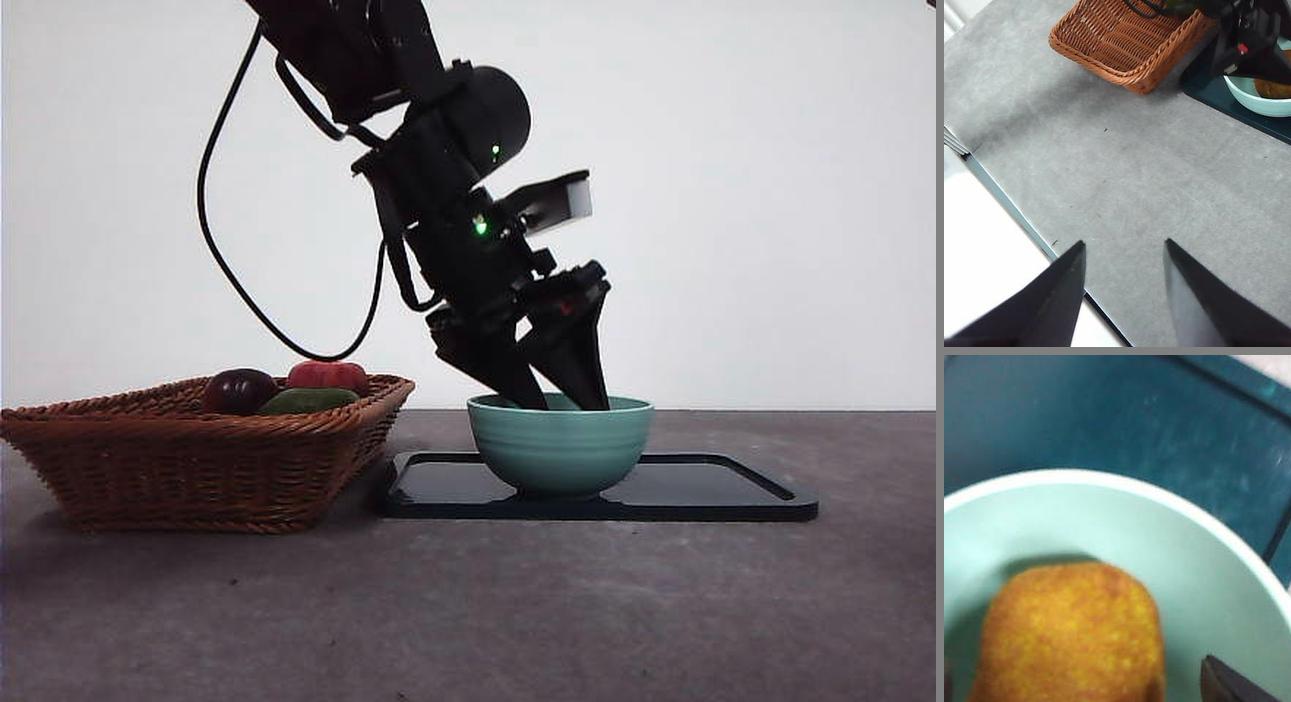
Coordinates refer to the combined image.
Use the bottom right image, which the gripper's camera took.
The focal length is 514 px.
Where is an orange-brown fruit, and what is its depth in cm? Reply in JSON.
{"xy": [1068, 686], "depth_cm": 12.8}
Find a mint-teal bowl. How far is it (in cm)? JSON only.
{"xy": [1229, 561], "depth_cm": 13.2}
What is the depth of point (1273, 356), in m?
0.217
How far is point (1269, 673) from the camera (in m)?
0.130
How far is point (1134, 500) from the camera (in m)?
0.136
